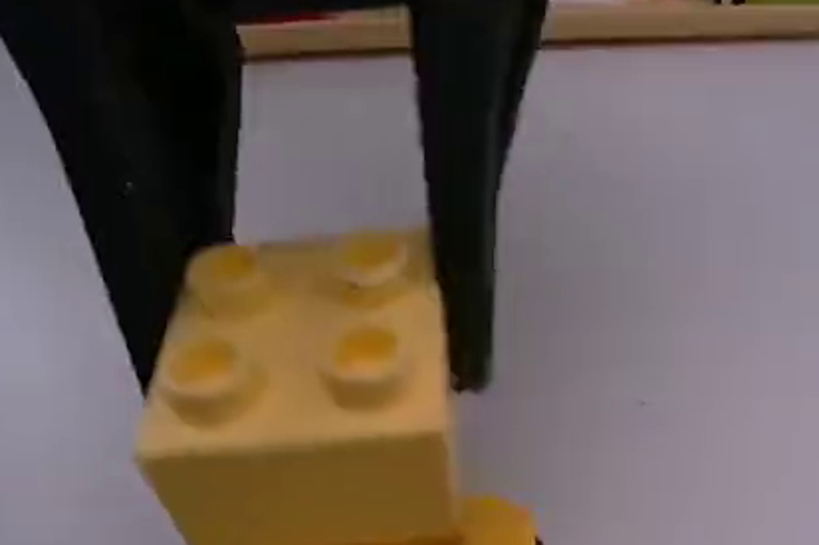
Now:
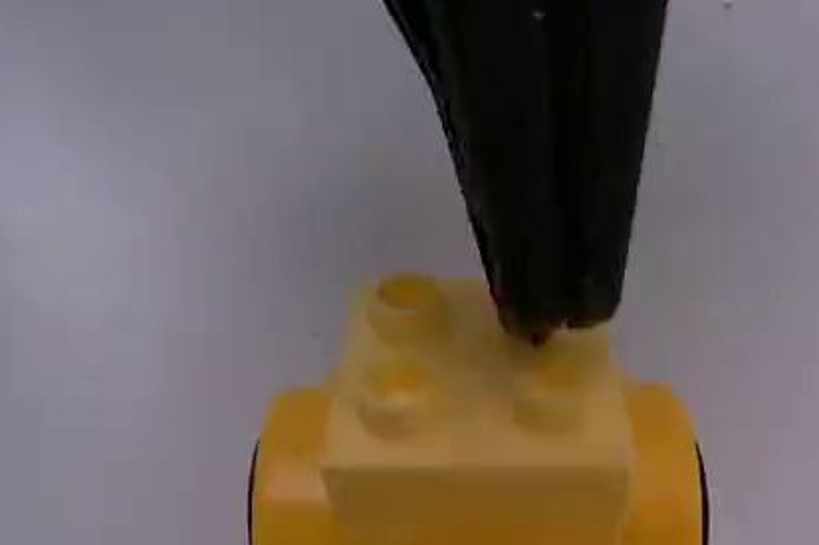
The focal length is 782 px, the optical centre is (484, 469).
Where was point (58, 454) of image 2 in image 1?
out of view
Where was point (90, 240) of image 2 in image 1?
[0, 372]
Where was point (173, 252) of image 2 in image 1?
[73, 378]
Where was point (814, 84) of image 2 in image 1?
[626, 199]
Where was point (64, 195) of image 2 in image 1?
out of view
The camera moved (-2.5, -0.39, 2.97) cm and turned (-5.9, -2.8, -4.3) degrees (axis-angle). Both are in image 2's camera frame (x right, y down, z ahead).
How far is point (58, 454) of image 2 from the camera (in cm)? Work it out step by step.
Same point in image 1: out of view, so can't triangulate
Depth by eye ≈ 13.8 cm
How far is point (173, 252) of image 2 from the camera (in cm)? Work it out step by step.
Same point in image 1: (73, 378)
Lens distortion: small
Without the rotation = (73, 378) rotated by (5.9, 2.8, 4.3) degrees = (124, 269)
Disparity in x = 124 - 173 = -49 px
Pixels from centre = 124 - 484 = -360 px
Depth = (focal length × move right - pixels from centre × move ahead) / disparity = (782 × (-2.5) - (-360) × 2.97) / (-49) = (-1955 - (-1069.2)) / (-49) = -885.8 / (-49) = 18.1 cm
